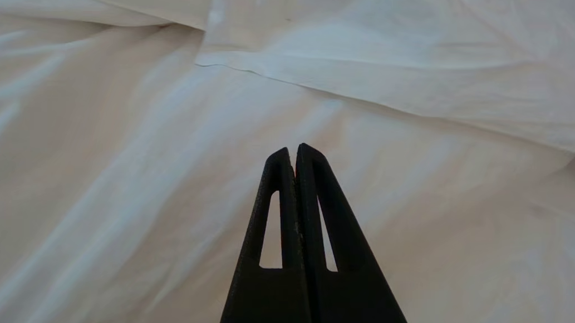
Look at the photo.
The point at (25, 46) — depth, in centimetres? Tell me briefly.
The range from the camera to the point at (25, 46) is 18.4 cm.
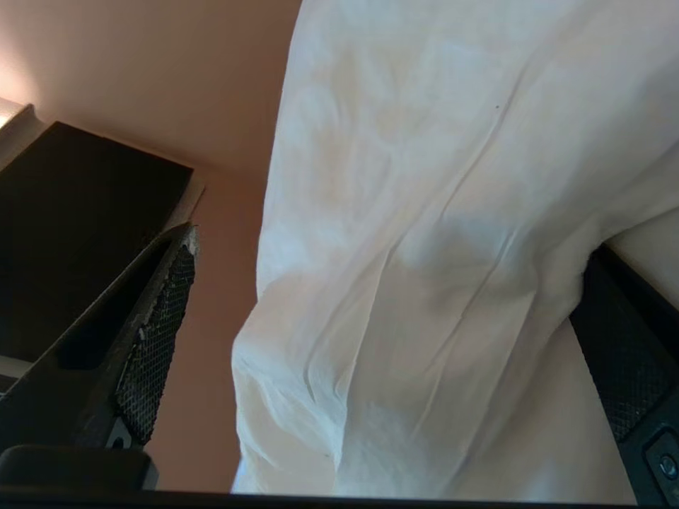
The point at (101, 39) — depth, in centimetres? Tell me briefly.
The range from the camera to the point at (101, 39) is 153.1 cm.
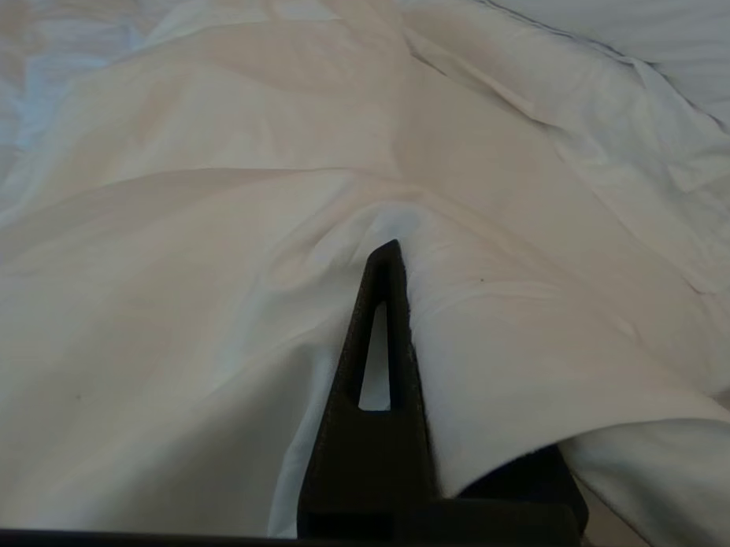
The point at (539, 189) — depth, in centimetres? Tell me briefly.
The range from the camera to the point at (539, 189) is 56.6 cm.
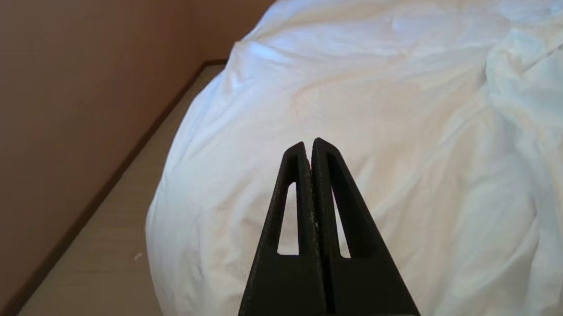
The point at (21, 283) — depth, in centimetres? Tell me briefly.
The range from the camera to the point at (21, 283) is 106.6 cm.
